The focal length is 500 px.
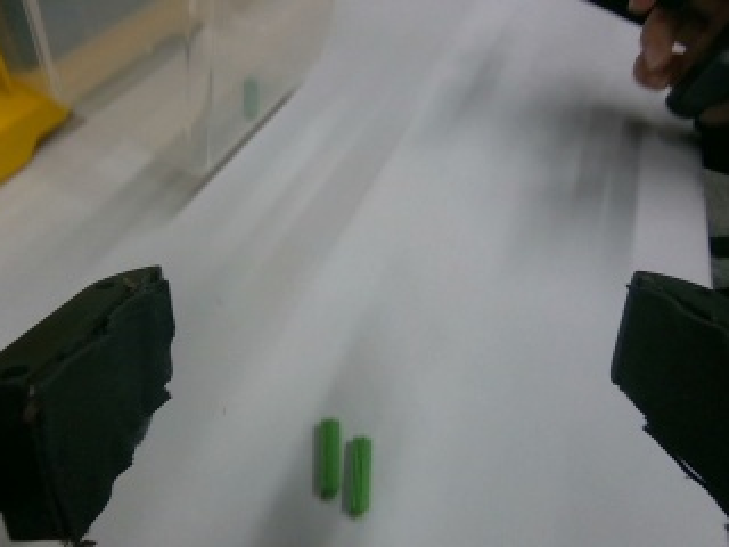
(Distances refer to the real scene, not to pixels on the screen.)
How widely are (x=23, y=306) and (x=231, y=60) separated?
0.12 meters

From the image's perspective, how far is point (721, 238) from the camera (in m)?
1.30

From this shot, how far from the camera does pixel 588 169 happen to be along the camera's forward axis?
0.31m

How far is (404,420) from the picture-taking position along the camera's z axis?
18.9 centimetres

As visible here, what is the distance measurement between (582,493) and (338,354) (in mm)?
107

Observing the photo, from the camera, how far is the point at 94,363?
2.67 inches

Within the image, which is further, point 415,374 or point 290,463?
point 415,374

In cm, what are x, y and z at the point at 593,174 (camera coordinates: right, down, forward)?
(14.0, -6.1, 30.7)

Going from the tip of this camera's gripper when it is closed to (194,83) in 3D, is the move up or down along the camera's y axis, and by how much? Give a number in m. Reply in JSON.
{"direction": "up", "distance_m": 0.070}

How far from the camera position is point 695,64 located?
0.30 m

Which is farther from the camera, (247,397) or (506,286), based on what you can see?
(506,286)

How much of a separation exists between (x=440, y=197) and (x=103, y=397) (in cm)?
21.5

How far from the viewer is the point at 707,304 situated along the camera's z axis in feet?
0.26

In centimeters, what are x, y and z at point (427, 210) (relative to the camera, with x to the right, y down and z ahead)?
(3.2, -3.2, 25.4)

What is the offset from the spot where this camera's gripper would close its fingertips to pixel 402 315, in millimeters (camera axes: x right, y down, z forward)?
(11, 11, 101)

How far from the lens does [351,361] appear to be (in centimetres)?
19.7

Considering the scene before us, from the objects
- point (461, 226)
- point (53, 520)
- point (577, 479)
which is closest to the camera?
point (53, 520)

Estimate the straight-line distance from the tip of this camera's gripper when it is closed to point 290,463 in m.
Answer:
0.09

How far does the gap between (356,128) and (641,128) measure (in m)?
0.21

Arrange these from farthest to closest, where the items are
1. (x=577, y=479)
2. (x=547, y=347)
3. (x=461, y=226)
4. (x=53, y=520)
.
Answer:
(x=461, y=226) > (x=547, y=347) > (x=577, y=479) > (x=53, y=520)

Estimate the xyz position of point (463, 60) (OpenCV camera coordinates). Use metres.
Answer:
(0.068, -0.147, 0.343)

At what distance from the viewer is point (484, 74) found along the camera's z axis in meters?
0.34

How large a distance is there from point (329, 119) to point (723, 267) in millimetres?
1387

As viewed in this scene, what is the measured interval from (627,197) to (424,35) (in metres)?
0.17

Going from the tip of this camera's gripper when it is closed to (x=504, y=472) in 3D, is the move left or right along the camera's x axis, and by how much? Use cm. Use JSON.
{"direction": "right", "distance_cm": 4.7}

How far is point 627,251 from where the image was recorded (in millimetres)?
276
